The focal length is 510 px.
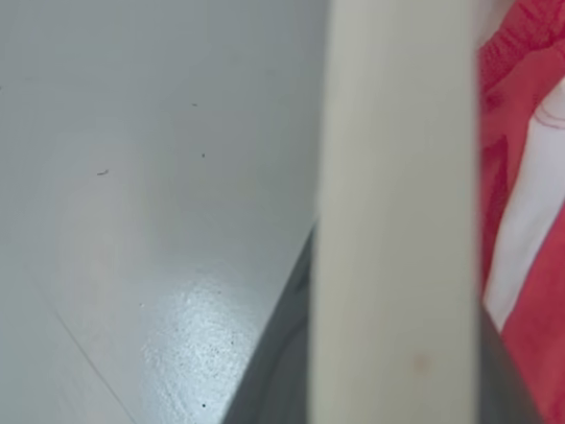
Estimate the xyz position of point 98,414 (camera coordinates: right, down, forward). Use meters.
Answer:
(-0.060, 0.067, 0.195)

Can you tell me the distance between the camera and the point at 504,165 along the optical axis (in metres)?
0.131

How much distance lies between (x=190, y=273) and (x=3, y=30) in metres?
0.103

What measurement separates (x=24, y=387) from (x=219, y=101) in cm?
11.5

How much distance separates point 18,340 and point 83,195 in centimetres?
5.2

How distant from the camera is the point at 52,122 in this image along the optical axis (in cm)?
18.7

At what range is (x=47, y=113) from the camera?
0.186 m

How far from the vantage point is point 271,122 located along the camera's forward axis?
17.9cm

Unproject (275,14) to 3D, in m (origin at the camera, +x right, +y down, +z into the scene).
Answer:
(-0.003, -0.070, 0.176)

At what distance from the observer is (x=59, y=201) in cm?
18.9

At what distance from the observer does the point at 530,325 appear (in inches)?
5.02

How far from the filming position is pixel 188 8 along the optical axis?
7.05 inches

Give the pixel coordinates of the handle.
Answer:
(395,91)

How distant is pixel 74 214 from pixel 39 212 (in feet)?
0.037

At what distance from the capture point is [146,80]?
18.3 cm
